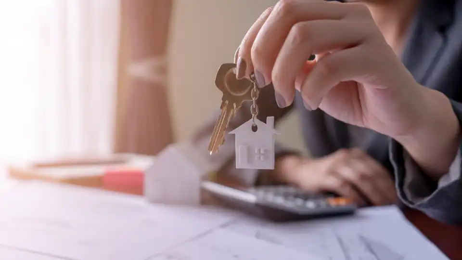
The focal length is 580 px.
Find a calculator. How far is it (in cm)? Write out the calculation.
Pixel: (281, 202)
Edge pixels: (201, 187), (354, 210)
Apparent span = √((354 - 201)² + (210 - 187)²) = 155 px
Actual span ≈ 14.4 cm
Distance = focal length × actual span / apparent span = 580 × 14.4 / 155 = 53.9 cm
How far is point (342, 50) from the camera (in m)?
0.378
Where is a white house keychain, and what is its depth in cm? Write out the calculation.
Pixel: (255, 139)
Edge pixels: (254, 74), (255, 168)
Apparent span = √((255 - 254)² + (168 - 74)²) = 94 px
Actual span ≈ 5.9 cm
Distance = focal length × actual span / apparent span = 580 × 5.9 / 94 = 36.4 cm
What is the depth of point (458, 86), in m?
0.576
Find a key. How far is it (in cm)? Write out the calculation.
Pixel: (228, 101)
Edge pixels: (214, 152), (235, 65)
Apparent span = √((235 - 214)² + (152 - 65)²) = 89 px
Actual span ≈ 5.8 cm
Distance = focal length × actual span / apparent span = 580 × 5.8 / 89 = 37.8 cm
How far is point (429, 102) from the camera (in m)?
0.460
